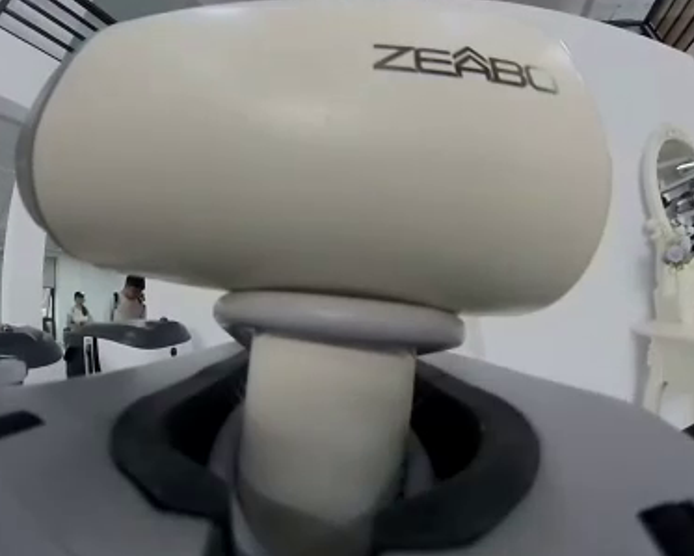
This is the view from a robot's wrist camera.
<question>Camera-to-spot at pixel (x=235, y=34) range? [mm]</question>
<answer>48 mm</answer>
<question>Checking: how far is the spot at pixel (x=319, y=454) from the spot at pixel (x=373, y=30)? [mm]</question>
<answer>110 mm</answer>
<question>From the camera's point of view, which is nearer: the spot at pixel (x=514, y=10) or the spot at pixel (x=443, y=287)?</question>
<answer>the spot at pixel (x=443, y=287)</answer>
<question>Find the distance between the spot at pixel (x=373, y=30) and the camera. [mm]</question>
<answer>49 mm</answer>
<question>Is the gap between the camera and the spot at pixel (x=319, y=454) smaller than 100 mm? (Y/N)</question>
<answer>Y</answer>
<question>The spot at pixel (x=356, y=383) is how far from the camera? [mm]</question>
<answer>73 mm</answer>
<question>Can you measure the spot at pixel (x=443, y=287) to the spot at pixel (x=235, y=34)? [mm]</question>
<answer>82 mm</answer>
